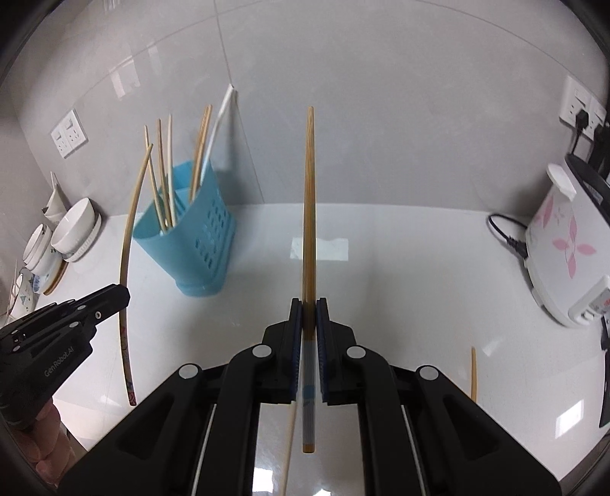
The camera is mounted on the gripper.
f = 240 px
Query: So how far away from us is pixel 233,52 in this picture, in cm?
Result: 21.1 cm
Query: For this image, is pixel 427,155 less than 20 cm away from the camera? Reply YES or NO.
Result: NO
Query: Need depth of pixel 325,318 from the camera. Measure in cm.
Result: 10.4 cm
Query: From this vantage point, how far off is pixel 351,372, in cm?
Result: 7.4 cm
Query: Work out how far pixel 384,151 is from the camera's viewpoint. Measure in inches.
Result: 12.3 in
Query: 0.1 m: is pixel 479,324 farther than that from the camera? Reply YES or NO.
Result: YES
